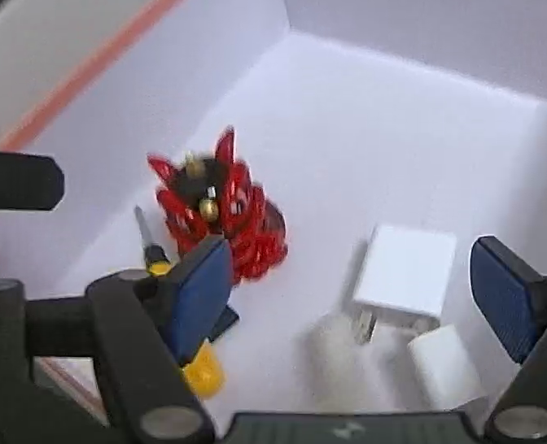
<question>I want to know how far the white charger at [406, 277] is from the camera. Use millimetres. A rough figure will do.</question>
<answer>About 330 millimeters</answer>
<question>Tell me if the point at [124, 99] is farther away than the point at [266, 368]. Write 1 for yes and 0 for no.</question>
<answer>1</answer>
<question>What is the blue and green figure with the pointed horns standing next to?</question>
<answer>The horned figure is red and black, not blue and green.</answer>
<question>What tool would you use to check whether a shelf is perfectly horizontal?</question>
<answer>A spirit level.</answer>
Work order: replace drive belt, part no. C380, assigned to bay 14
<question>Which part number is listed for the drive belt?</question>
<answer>The drive belt's part number is C380.</answer>
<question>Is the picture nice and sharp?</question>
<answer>No, it's rather soft and blurry.</answer>
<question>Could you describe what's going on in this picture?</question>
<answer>A gripper with dark fingers and blue pads reaches into a pale, white-walled container. Inside are a red and black horned figure, a screwdriver-like tool with yellow and black parts, a white plug-like block with metal prongs, and a couple of other whitish items.</answer>
